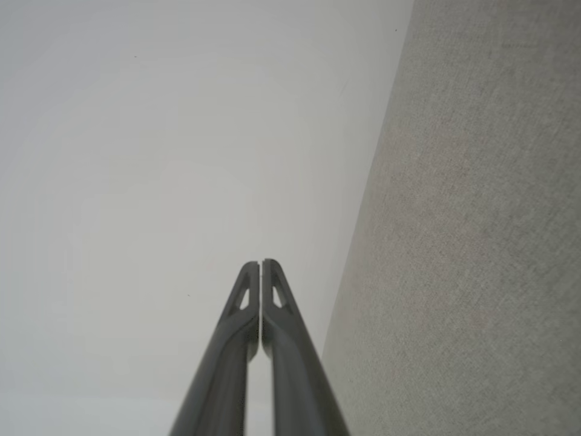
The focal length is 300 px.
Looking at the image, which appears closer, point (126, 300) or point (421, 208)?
point (421, 208)

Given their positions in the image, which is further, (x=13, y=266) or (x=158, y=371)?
(x=158, y=371)

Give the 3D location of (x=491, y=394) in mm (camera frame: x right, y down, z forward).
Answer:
(116, 102, 183)

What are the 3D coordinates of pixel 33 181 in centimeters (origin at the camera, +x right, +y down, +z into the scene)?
(-46.8, -6.6, 48.8)

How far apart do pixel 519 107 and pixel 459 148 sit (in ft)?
0.16

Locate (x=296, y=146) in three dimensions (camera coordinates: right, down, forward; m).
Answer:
(0.011, -0.131, 0.555)

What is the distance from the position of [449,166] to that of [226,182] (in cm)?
40.0

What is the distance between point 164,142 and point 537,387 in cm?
53.0

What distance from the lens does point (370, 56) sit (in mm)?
508

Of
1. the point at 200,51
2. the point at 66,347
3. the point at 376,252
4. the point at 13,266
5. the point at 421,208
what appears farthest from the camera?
the point at 66,347

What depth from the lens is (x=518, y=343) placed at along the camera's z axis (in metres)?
0.17

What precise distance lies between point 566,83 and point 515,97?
0.03 m

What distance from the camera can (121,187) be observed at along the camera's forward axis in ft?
1.74

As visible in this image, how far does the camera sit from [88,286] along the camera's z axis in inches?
24.27

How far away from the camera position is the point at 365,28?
48.9 cm

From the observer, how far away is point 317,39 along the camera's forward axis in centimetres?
48.7

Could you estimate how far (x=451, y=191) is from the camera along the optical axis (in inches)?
8.86

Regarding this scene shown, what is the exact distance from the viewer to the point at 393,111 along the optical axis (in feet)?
1.12

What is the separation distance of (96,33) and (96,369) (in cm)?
80.3

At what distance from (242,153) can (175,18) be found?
23.0 centimetres

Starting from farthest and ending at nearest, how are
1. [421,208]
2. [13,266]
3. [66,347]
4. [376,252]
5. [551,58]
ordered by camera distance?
1. [66,347]
2. [13,266]
3. [376,252]
4. [421,208]
5. [551,58]

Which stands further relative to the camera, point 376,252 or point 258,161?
point 258,161

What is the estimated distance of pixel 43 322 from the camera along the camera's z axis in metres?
0.63
